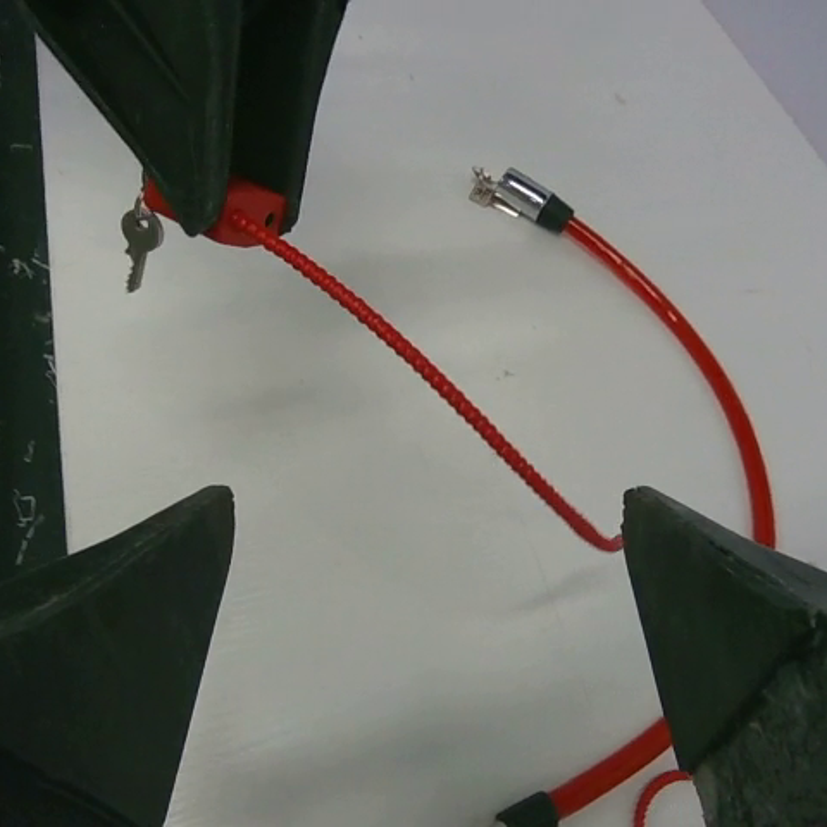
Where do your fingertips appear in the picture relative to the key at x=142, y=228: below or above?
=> below
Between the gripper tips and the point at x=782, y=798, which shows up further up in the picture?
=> the gripper tips
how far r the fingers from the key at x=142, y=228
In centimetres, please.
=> 15.6 centimetres
